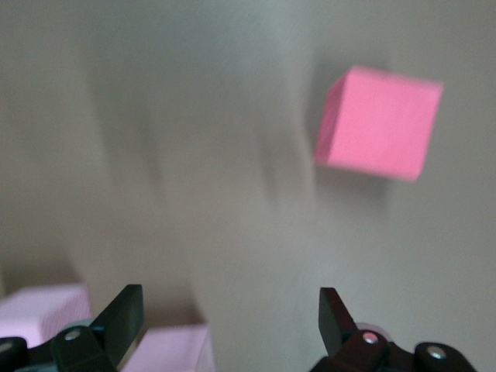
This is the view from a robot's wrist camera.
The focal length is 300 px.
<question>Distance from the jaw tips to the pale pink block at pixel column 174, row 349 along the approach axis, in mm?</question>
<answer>74 mm.</answer>
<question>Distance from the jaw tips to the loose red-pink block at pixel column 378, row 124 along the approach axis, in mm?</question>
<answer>34 mm.</answer>
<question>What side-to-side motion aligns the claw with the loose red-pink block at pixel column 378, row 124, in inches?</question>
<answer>Right by 3.6 in.</answer>
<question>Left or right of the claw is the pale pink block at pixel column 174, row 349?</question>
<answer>Left.</answer>
